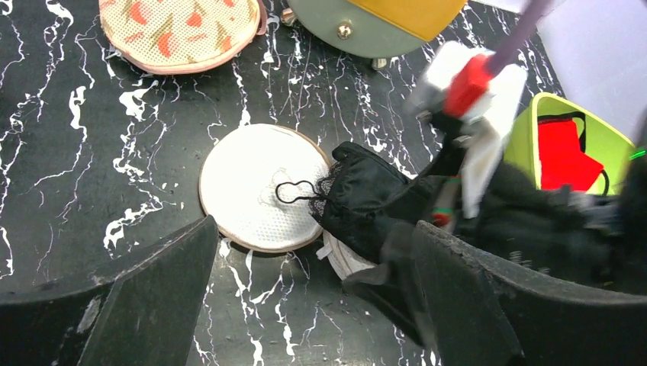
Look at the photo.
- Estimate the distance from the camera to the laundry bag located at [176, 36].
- 36.4 cm.
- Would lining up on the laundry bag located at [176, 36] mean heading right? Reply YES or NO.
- NO.
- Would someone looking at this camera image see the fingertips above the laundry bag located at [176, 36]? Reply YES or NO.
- NO.
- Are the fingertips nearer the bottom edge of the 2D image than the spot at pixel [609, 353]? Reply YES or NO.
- NO.
